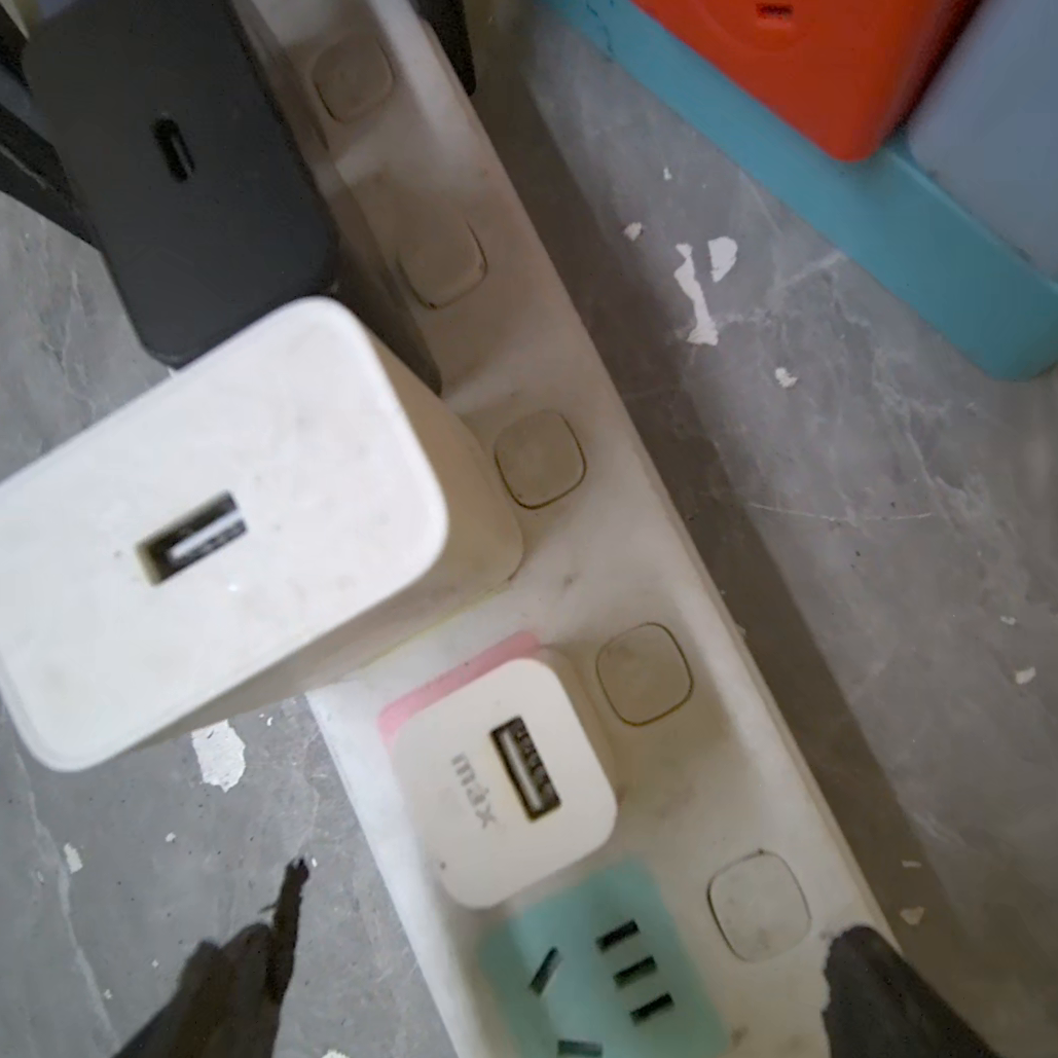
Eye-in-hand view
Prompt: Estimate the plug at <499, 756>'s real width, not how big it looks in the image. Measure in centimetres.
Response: 2.7 centimetres.

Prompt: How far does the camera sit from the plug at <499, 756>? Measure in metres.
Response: 0.093 metres.

